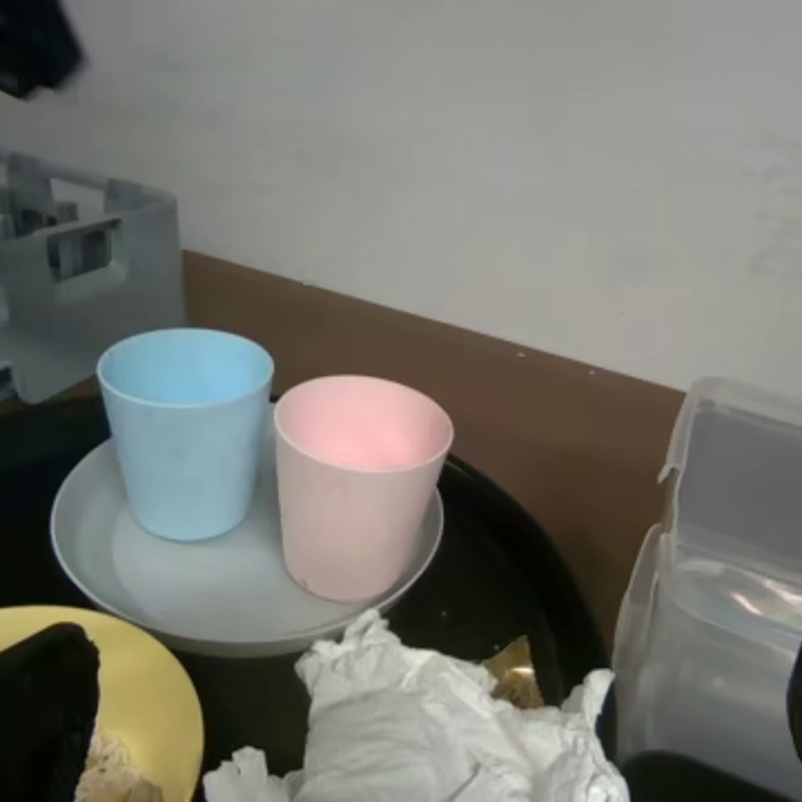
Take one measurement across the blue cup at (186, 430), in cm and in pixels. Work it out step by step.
Actual size ≈ 10.1 cm
Opposite edges: (186, 330), (186, 540)
Size in the image = 540 − 330 = 210 px
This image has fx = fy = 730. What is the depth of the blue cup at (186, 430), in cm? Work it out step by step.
Depth = focal length × actual size ÷ size in the image = 730 × 10.1 ÷ 210 = 35.1 cm
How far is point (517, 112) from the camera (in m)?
0.571
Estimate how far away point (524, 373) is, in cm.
59.9
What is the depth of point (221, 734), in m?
0.269
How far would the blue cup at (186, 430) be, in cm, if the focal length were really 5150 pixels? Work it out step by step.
Depth = focal length × actual size ÷ size in the image = 5150 × 10.1 ÷ 210 = 247.7 cm
